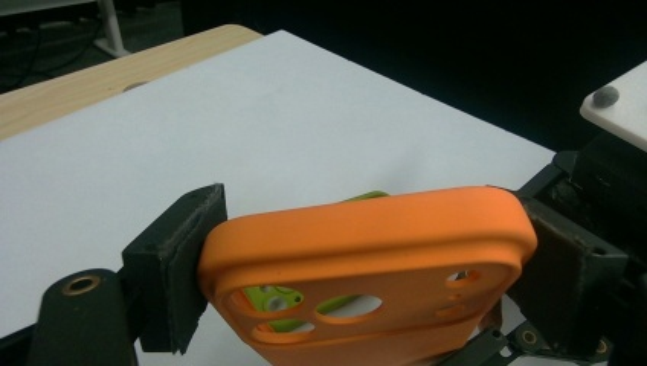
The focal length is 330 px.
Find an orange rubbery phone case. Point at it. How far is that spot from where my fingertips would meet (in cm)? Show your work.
Where the fingertips would meet: pixel (353, 201), depth: about 11.2 cm
Orange rubbery phone case: pixel (423, 253), depth: about 6.6 cm
Ahead = object depth - fingertip depth = 6.6 - 11.2 = -4.6 cm
Right of the fingertips: about 1.0 cm
Down from the fingertips: about 0.8 cm
Straight-line distance = sqrt(ahead^2 + right^2 + down^2) = sqrt((-4.6)^2 + 1.0^2 + 0.8^2) = 4.8 cm
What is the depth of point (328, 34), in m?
1.137
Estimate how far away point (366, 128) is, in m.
0.388
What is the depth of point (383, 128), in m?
0.395
